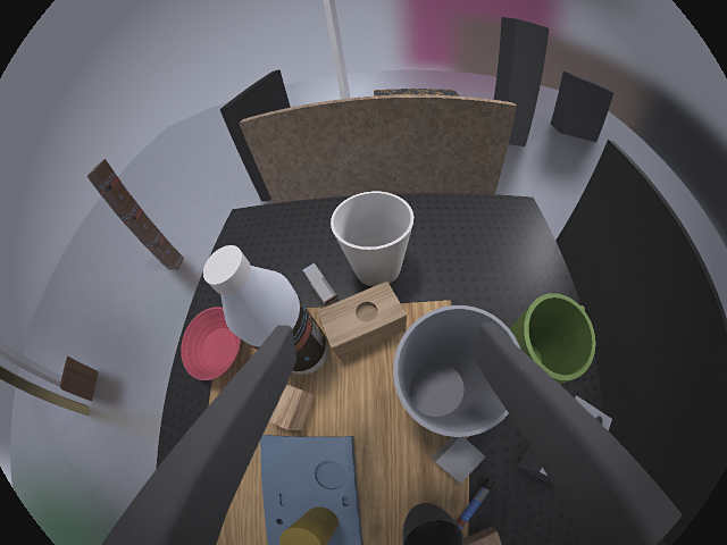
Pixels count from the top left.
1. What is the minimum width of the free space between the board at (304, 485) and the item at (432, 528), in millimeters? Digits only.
43
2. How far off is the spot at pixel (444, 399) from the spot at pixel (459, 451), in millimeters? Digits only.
62
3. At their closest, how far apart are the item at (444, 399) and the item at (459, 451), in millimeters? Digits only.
16
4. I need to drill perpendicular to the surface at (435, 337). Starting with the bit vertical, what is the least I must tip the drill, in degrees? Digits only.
83
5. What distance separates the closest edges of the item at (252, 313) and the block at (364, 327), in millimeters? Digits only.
5
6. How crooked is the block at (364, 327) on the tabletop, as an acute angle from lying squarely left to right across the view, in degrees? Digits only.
23
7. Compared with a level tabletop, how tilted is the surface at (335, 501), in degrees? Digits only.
1
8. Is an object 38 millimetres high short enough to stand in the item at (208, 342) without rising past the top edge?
Nope.
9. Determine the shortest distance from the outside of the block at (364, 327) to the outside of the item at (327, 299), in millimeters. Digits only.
9
